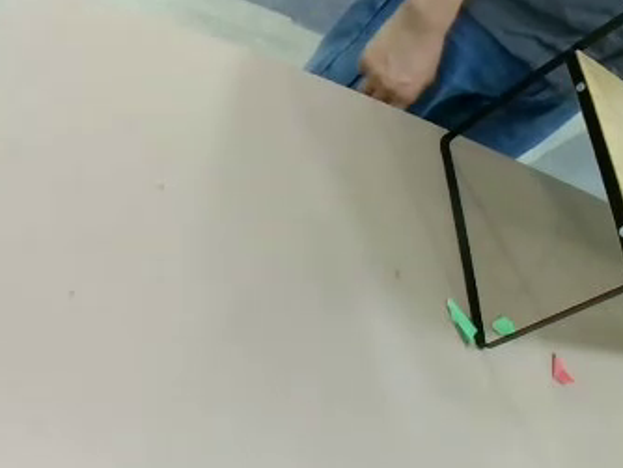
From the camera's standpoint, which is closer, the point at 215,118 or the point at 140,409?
the point at 140,409

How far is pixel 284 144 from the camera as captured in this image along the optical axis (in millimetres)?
548

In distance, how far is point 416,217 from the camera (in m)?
0.605

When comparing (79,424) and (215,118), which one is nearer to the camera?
(79,424)

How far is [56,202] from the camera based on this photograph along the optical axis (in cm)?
39.5

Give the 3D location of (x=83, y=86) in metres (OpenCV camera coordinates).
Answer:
(-0.160, -0.106, 0.449)

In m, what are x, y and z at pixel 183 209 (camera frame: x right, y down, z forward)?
(-0.088, -0.018, 0.458)

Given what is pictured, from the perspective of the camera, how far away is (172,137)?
0.479 metres

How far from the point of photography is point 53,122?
0.417 m

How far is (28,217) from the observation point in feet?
1.237

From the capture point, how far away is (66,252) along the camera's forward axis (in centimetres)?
38.5

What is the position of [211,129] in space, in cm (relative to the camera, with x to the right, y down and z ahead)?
(-7.6, -8.1, 50.8)

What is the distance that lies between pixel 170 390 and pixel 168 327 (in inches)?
1.66

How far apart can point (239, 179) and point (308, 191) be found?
6.5 cm

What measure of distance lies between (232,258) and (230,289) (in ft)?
0.081

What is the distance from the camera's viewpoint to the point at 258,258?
48.5 centimetres

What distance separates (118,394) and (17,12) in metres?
0.280

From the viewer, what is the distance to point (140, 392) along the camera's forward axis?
0.376 m

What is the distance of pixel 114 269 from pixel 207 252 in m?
0.075

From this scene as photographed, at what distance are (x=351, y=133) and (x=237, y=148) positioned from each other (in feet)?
0.428
